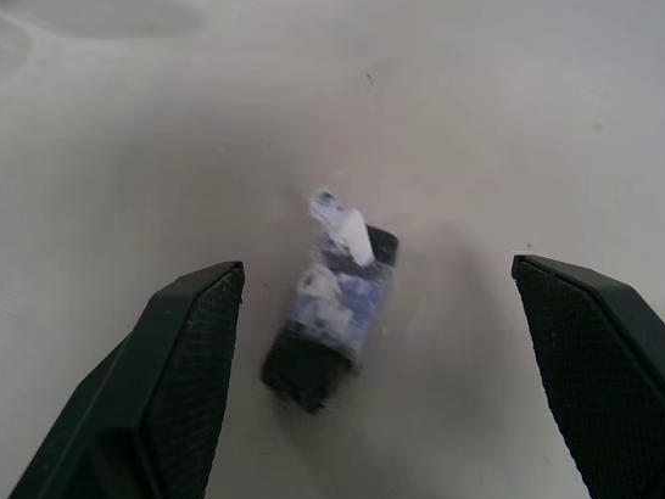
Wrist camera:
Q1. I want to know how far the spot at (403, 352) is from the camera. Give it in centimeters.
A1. The spot at (403, 352) sits about 10.6 centimeters away.

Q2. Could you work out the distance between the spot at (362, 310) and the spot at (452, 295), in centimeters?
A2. 2.3 centimeters

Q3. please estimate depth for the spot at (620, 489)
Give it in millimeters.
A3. Approximately 66 millimeters.

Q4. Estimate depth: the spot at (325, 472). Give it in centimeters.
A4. Estimated at 9.7 centimeters.

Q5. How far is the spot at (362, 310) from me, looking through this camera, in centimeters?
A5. Roughly 10.5 centimeters from the viewpoint.

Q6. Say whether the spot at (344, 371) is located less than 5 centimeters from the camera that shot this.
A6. no

